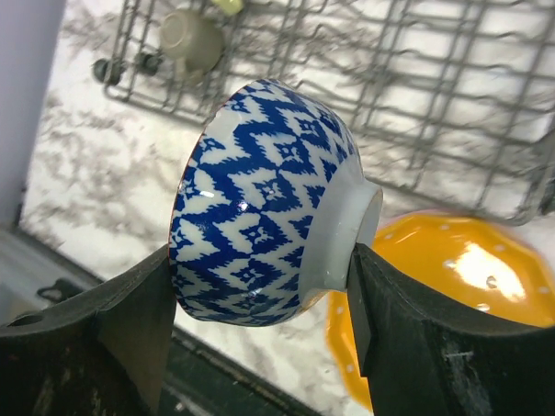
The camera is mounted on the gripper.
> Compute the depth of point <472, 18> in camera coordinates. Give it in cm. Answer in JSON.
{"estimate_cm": 33.8}
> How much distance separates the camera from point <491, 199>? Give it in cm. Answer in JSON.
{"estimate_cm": 33.7}
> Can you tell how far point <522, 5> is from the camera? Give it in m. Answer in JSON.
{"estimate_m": 0.323}
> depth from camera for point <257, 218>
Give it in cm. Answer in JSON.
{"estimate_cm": 11.3}
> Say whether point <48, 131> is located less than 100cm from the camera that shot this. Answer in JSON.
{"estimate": true}
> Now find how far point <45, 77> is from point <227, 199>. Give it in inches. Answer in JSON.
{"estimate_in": 26.9}
